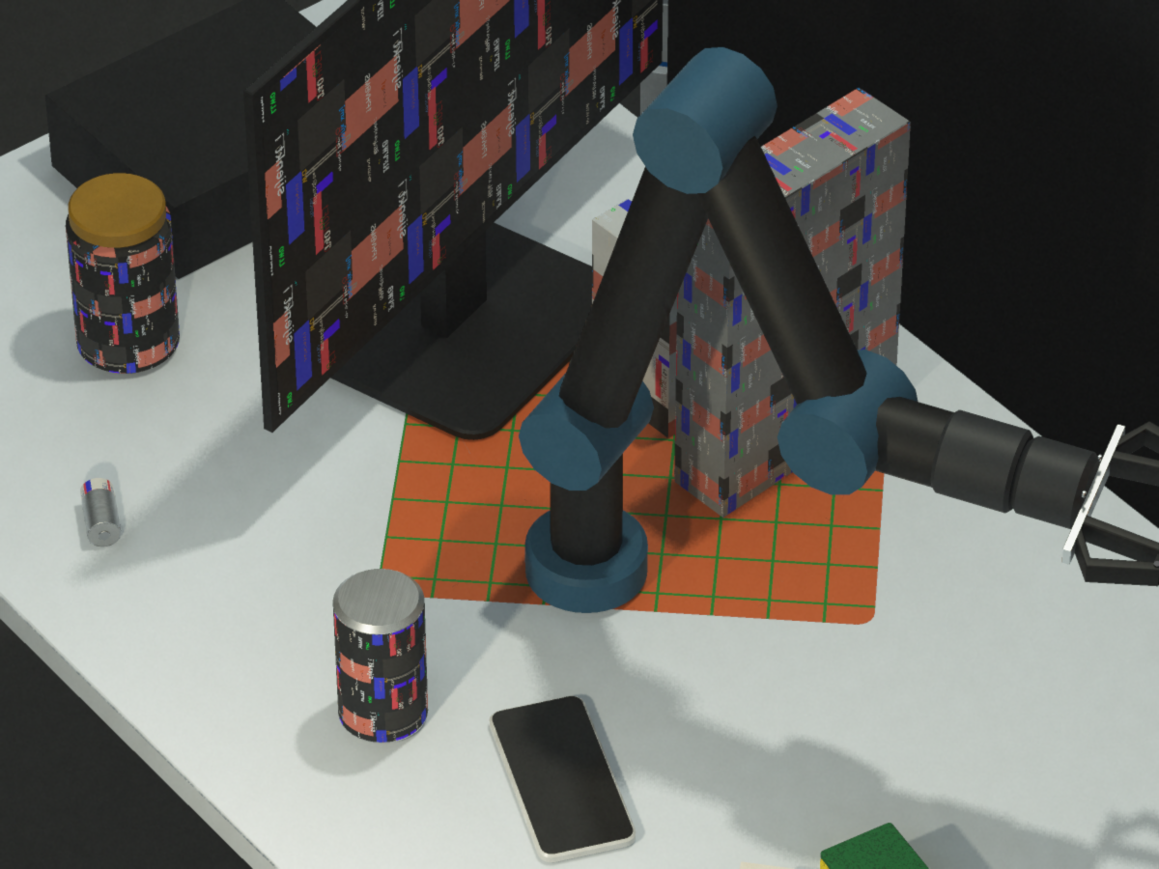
Q1. What's the distance to the can at (381, 655) from the camera position?
Options: 785 cm | 363 cm
A1. 363 cm

Q2. I'd like the distance from the camera to the spot at pixel (110, 294).
Options: 392 cm | 703 cm
A2. 392 cm

Q3. depth of the spot at pixel (610, 602)
Options: 378 cm | 596 cm
A3. 378 cm

Q4. What's the distance from my viewpoint to the monitor at (421, 198)?
Options: 264 cm | 385 cm
A4. 385 cm

Q5. Compute the depth of the battery at (100, 512) in camera coordinates.
Options: 383 cm | 626 cm
A5. 383 cm

Q6. Give me the depth of the spot at pixel (556, 577).
Options: 199 cm | 105 cm | 377 cm | 715 cm
A6. 377 cm

Q7. distance camera the phone at (562, 779)
Options: 366 cm | 755 cm
A7. 366 cm

Q8. Distance from camera to the spot at pixel (453, 27): does it exceed 200 cm?
Options: No | Yes
A8. Yes

